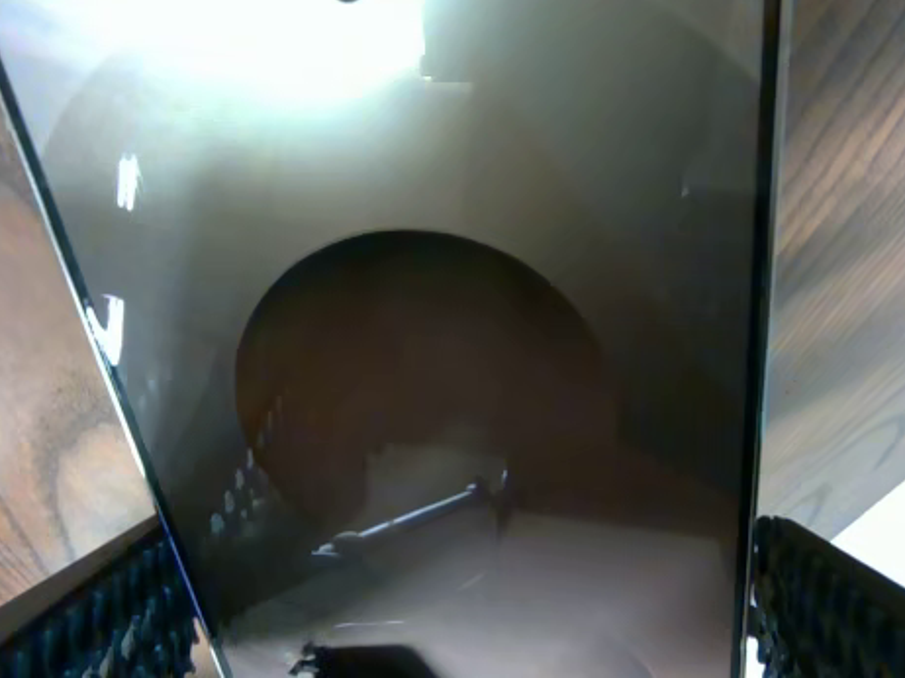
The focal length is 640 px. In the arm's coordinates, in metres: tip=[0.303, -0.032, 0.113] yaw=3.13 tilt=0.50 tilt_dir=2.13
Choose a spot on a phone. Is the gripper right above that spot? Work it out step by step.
Phone: pixel (402, 181)
Where the gripper would land: (487, 551)
Offset right in the picture ≈ -0.004 m
Offset up in the picture ≈ 0.052 m
Picture right, in the arm's axes = (cos(yaw), sin(yaw)) = (cos(3.13), sin(3.13)) = (-1.000, 0.012)
Picture up, in the arm's axes = (-sin(yaw), cos(yaw)) = (-0.012, -1.000)
Move = offset right * picture right + offset up * picture up = -0.004 * (-1.000, 0.012) + 0.052 * (-0.012, -1.000) = (0.003, -0.052) m
Goal = tip + move = (0.303, -0.032) + (0.003, -0.052) = (0.306, -0.084) m
Distance to move = sqrt(0.003^2 + (-0.052)^2) = 0.052 m
Lined up (within 0.02 m)? 0.052 >= 0.02, so no
